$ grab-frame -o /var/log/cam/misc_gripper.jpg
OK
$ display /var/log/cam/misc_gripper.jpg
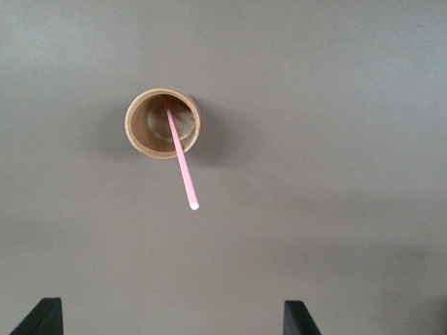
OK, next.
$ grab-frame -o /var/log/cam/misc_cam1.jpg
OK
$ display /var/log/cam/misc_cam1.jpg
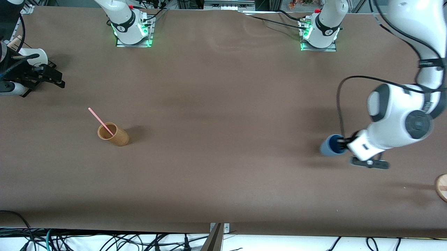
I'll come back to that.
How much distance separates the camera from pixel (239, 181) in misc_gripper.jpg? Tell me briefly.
About 21.9 inches from the camera.
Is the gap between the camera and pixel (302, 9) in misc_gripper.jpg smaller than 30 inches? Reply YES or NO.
YES
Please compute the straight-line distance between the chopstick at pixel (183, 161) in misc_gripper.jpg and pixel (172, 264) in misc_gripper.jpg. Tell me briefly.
About 9.5 inches apart.
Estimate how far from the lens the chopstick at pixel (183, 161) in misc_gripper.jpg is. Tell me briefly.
Roughly 15.7 inches.
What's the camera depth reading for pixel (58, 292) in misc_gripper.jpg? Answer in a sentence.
It's about 22.8 inches away.
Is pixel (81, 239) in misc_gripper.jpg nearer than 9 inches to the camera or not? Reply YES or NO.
NO
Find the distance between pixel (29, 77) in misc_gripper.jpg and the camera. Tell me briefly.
Depth: 20.5 inches.
